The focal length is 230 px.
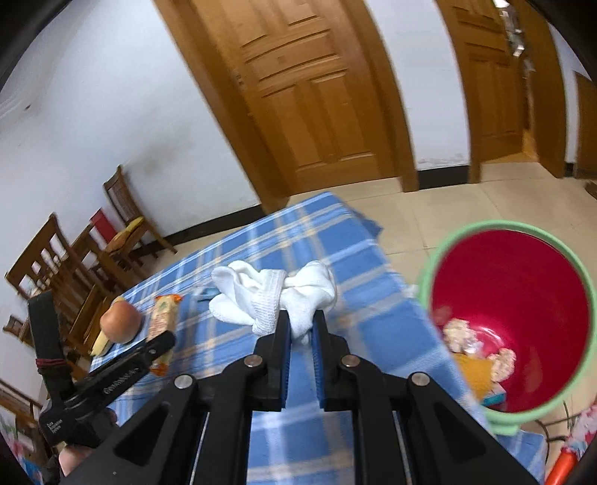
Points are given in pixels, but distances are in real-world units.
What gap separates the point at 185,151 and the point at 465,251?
1.525 metres

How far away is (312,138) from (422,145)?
0.671 m

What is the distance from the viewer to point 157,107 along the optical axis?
989mm

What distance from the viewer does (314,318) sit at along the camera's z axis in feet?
0.362

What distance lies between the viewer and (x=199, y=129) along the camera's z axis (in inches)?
43.64

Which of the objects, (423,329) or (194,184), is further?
(194,184)

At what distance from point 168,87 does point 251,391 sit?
153.8 cm

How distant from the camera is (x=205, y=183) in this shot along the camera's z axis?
1392mm

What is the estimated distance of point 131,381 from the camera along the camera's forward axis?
117mm

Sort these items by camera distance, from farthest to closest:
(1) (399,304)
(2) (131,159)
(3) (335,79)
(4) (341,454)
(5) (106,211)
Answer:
1. (5) (106,211)
2. (2) (131,159)
3. (3) (335,79)
4. (1) (399,304)
5. (4) (341,454)

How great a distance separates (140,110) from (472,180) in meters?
2.140

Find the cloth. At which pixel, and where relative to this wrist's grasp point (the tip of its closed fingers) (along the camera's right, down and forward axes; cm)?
(274, 295), offset (-1.5, -1.7, -0.4)

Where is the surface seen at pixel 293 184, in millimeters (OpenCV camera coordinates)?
(-41, -530, 1566)

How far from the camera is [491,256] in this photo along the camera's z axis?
9.26 inches

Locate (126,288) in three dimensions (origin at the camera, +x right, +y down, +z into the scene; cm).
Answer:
(-111.6, 18.7, 116.7)

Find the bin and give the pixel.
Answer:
[500, 228]

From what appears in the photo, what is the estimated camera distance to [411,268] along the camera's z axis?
861 mm

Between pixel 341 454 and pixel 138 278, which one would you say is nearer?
pixel 341 454

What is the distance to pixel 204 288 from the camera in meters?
0.292
